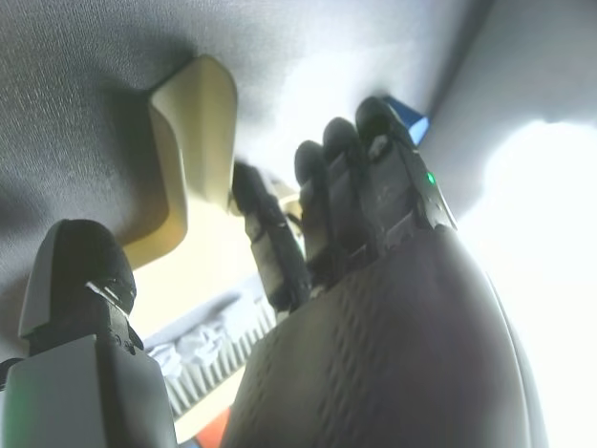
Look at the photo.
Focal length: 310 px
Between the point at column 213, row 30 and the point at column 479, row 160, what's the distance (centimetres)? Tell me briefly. That's roughly 30.6 centimeters.
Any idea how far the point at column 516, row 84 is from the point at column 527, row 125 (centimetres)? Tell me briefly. roughly 3.8 centimeters
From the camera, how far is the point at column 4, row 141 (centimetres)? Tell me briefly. The point at column 4, row 141 sits about 10.4 centimeters away.
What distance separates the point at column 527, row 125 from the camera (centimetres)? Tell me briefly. Maybe 27.6 centimeters.
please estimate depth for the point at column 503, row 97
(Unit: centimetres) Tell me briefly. I'd say 28.7 centimeters.
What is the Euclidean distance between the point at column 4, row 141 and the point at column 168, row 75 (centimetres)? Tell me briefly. About 5.8 centimeters, straight-line.
